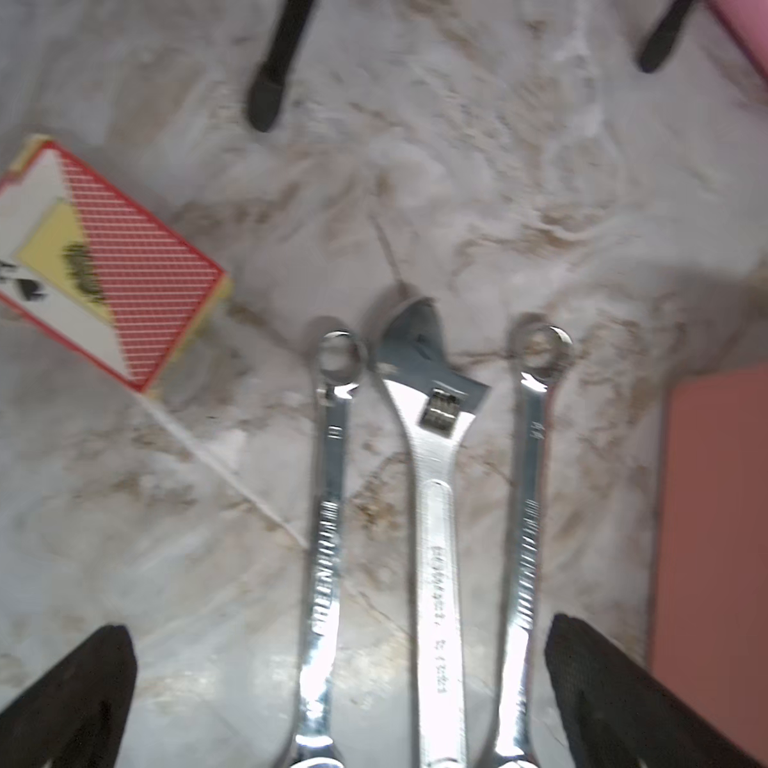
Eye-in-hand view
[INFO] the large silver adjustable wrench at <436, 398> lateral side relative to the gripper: Right
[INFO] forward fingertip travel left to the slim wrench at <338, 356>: 14.5 centimeters
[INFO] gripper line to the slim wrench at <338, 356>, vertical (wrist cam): Up: 0.5 centimeters
